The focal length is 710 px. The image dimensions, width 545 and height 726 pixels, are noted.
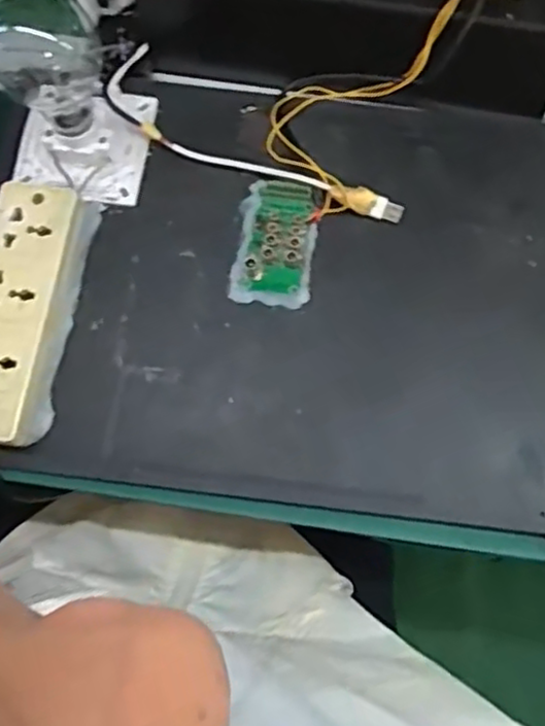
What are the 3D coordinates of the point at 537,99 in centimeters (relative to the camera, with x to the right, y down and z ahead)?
(19.8, -19.7, 50.4)

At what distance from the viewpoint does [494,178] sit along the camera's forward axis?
485 millimetres

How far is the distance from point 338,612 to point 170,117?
37.8cm

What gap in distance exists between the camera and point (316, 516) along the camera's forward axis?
1.473 ft

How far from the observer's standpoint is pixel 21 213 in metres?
0.476

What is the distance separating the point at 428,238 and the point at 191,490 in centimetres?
23.1

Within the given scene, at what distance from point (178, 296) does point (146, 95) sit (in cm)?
15.8

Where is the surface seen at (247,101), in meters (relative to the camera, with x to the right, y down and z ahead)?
(-0.018, -0.195, 0.518)

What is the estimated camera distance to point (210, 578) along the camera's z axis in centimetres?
57.1

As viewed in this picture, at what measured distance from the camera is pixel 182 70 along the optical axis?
541 millimetres

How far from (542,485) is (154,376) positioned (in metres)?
0.259

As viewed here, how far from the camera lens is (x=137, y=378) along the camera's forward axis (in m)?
0.473

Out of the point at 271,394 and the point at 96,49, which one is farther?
the point at 96,49

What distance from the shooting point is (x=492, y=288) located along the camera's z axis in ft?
1.559

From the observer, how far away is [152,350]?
478 millimetres

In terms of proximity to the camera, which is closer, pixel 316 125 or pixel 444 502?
pixel 444 502

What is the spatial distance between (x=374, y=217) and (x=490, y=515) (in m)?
0.212

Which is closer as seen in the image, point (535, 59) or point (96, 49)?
point (535, 59)

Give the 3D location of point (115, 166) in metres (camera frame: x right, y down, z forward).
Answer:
(-0.111, -0.141, 0.507)

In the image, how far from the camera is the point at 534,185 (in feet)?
1.584

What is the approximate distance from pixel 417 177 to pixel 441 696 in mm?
334
